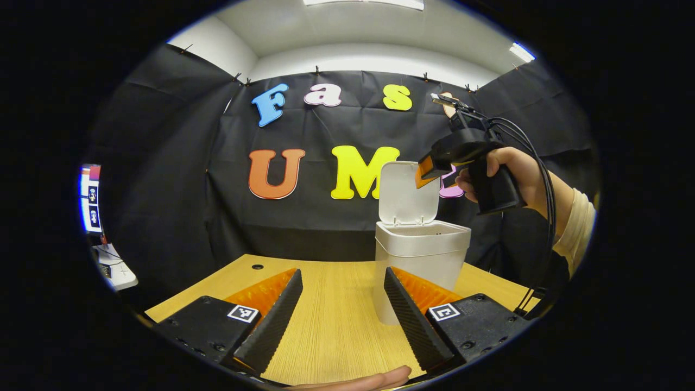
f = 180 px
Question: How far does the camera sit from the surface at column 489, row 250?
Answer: 72.4 cm

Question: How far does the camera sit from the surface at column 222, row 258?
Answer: 69.4 cm

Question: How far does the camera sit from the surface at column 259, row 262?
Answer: 64.2 cm

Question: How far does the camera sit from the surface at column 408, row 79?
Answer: 86.1 cm

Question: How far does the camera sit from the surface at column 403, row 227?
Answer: 44.0 cm

